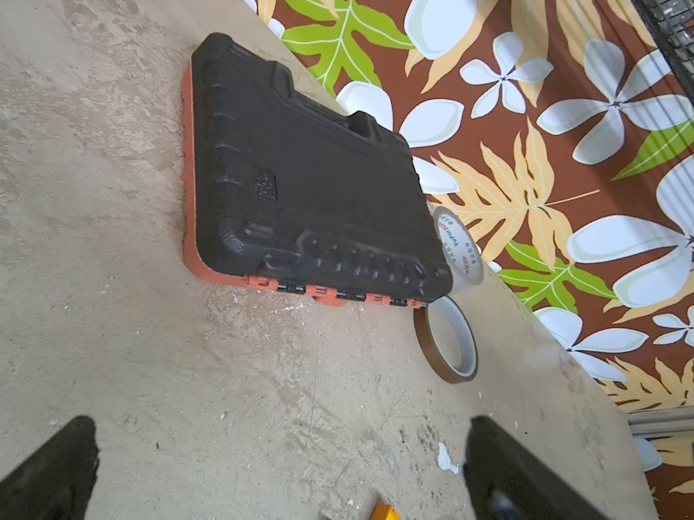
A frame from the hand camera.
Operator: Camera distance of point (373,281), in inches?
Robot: Roughly 12 in.
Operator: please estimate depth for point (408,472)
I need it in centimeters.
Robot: Roughly 34 cm.
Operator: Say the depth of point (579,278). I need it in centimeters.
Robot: Roughly 68 cm.
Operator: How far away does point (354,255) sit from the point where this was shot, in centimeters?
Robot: Roughly 29 cm.
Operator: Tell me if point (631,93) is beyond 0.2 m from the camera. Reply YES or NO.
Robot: YES.
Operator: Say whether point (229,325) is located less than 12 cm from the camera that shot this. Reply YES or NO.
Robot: NO.
